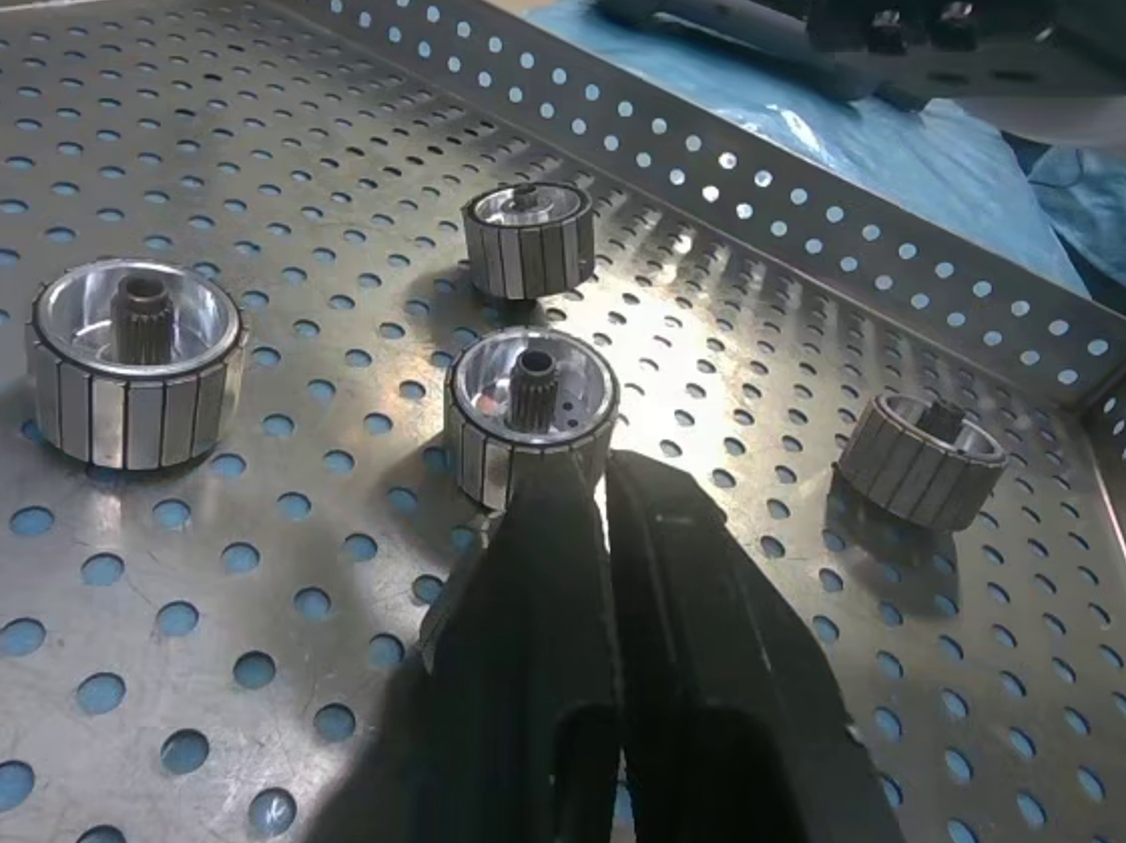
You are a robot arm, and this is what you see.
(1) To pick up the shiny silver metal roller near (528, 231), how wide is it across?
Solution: 34 millimetres
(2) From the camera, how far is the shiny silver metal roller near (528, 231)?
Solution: 207 millimetres
